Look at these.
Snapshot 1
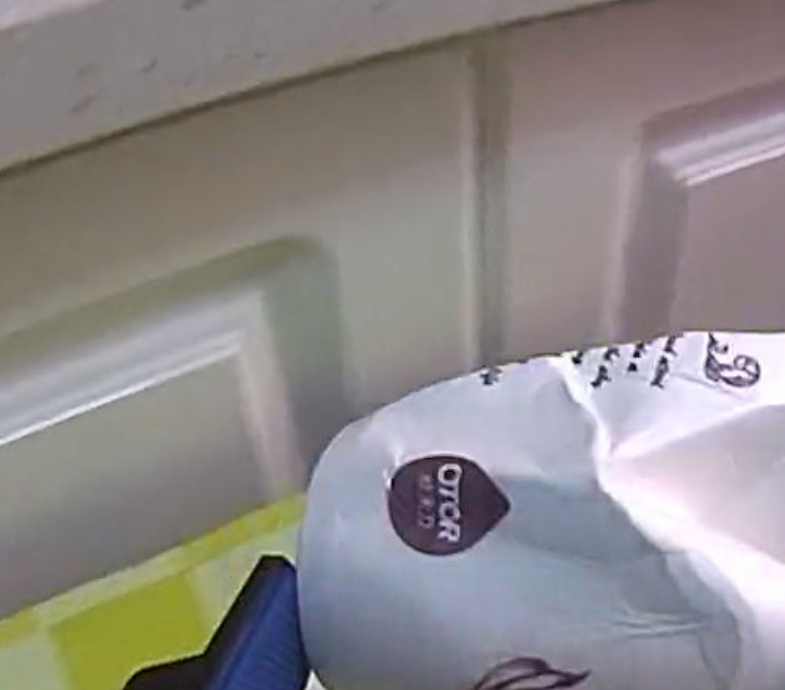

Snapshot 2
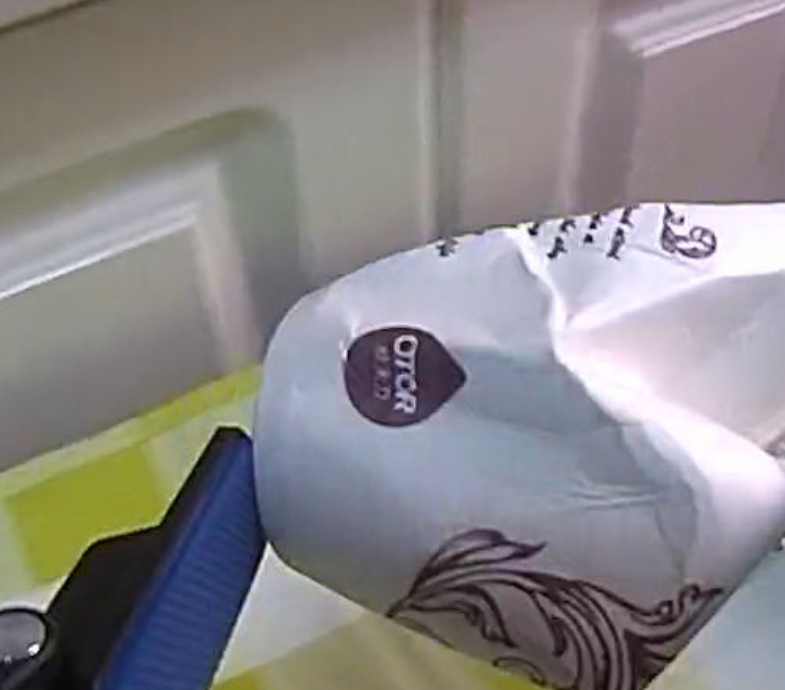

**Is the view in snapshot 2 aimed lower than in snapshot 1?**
Yes.

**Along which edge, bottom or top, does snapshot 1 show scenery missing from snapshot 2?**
Top.

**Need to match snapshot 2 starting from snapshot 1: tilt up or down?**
Down.

